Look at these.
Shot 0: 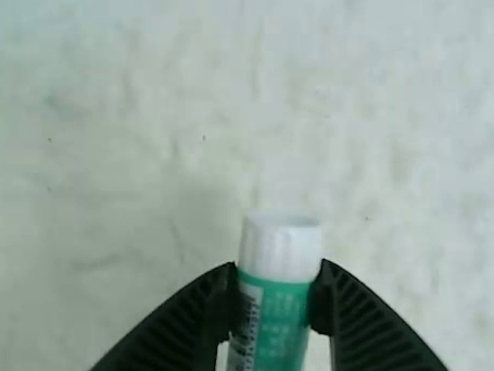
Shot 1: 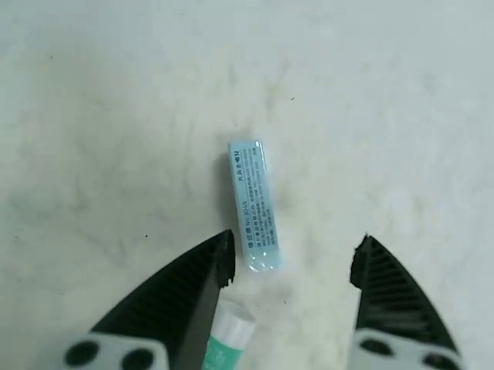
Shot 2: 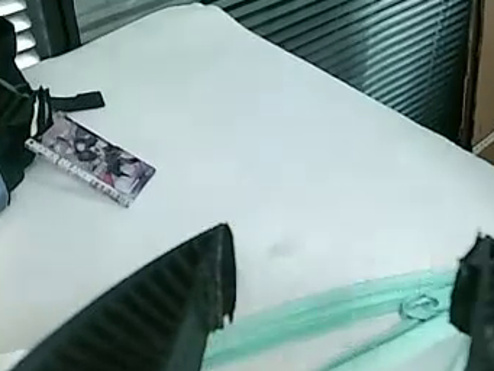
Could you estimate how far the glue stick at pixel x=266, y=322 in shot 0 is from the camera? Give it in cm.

12.2cm.

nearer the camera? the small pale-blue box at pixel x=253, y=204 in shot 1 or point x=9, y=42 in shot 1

The small pale-blue box at pixel x=253, y=204 in shot 1.

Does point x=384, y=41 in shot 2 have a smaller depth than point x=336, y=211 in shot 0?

No.

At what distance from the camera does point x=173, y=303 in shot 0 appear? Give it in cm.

11.6cm.

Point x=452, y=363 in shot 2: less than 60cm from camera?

Yes.

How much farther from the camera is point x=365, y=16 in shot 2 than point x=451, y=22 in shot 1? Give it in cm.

85.8cm.

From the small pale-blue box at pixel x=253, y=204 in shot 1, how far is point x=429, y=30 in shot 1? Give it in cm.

13.3cm.

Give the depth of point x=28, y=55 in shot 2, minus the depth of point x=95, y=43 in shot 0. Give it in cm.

46.5cm.

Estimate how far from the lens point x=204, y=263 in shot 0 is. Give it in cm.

19.9cm.

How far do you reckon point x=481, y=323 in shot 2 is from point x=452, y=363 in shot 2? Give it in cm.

35.6cm.

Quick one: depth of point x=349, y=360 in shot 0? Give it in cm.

9.4cm.

